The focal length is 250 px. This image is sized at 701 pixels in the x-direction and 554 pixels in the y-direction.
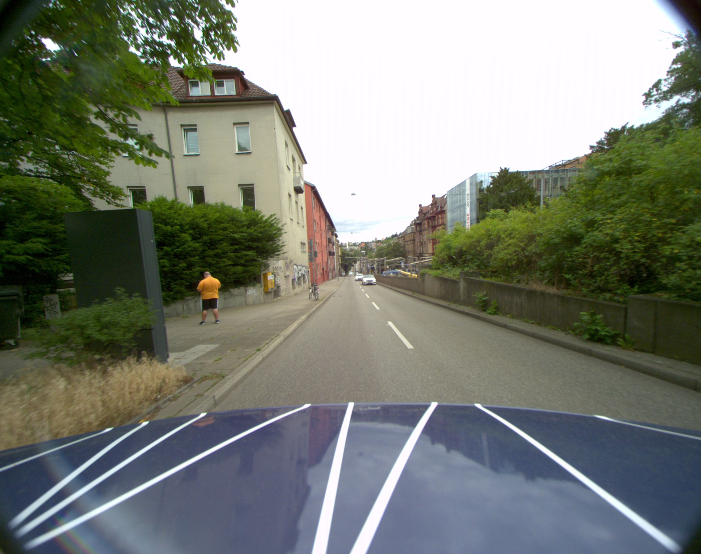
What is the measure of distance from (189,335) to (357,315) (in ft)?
19.6

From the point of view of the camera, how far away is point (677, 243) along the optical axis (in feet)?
12.6

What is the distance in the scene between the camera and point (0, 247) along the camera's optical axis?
18.7 ft

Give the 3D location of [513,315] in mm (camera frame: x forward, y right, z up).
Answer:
(6888, 4534, -981)

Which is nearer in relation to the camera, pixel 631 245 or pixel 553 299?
pixel 631 245

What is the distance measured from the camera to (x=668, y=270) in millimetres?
4093

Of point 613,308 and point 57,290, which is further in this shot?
point 57,290

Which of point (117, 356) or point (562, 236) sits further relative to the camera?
point (562, 236)

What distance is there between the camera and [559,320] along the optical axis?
5450 millimetres

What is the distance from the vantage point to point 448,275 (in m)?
12.3

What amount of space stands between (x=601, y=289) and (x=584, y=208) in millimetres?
1775

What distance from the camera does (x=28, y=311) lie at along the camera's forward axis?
632cm

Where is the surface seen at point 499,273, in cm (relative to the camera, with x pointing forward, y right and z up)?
(936, 563, 22)

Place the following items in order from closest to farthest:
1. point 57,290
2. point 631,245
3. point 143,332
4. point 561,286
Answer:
point 143,332
point 631,245
point 561,286
point 57,290

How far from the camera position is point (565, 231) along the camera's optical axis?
5324mm

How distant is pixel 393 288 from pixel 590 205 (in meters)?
19.0

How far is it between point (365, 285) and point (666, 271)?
30068 millimetres

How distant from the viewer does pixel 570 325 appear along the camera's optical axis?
5.13m

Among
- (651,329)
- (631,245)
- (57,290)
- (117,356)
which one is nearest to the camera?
(117,356)

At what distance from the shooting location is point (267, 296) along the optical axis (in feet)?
44.5

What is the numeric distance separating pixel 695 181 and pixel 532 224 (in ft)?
11.3

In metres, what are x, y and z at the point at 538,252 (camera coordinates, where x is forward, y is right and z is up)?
(7.07, 5.35, 0.77)

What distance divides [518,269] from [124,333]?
9023 mm
